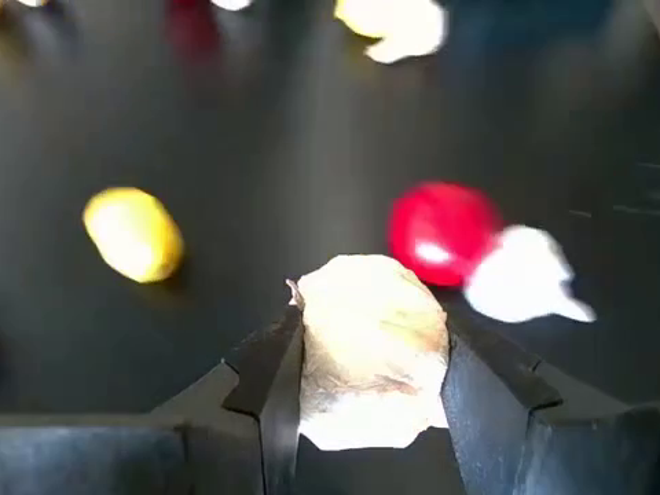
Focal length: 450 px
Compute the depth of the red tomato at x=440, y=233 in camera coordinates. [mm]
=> 271 millimeters
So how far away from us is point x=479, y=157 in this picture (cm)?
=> 35.6 centimeters
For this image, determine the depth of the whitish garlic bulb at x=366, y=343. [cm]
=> 9.5 centimeters
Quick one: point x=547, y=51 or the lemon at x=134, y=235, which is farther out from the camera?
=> point x=547, y=51
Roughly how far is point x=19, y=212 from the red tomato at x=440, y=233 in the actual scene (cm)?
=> 30.8 centimeters
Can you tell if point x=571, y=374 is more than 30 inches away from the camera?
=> no
